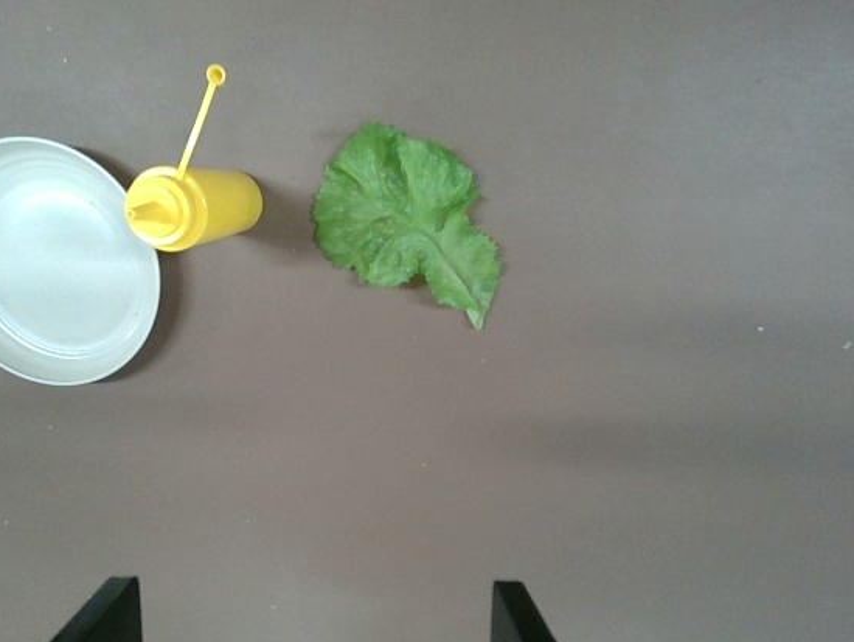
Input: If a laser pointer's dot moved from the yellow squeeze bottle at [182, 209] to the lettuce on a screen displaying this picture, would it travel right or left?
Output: right
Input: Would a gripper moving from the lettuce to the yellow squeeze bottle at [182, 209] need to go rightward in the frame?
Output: no
